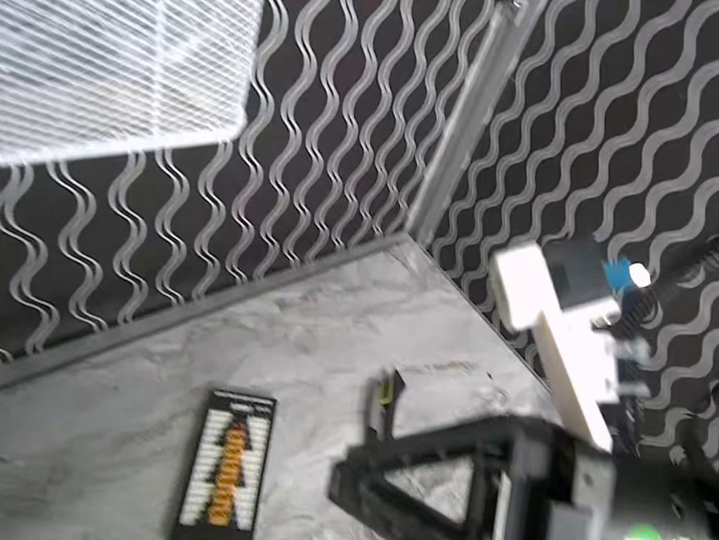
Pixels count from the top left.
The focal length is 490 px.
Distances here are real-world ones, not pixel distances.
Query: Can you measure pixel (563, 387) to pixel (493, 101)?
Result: about 0.609 metres
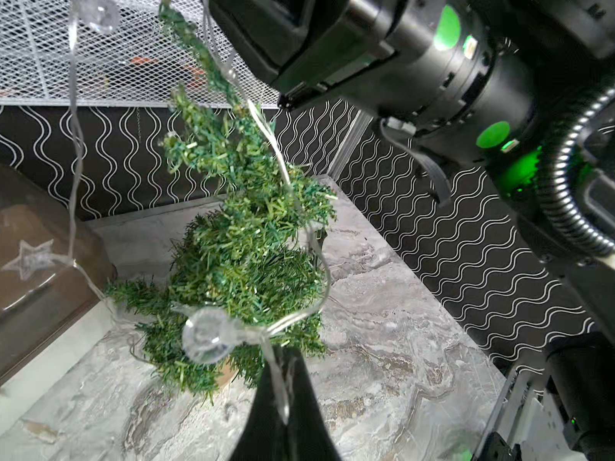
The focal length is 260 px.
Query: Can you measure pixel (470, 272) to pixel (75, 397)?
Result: about 0.864 metres
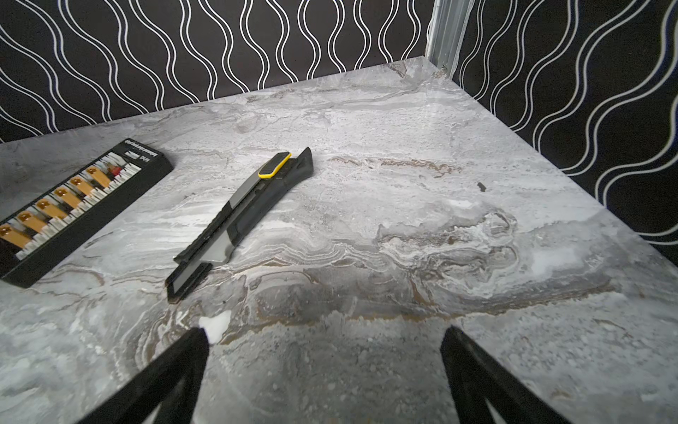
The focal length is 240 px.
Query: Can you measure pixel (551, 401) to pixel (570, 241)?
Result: about 0.103 metres
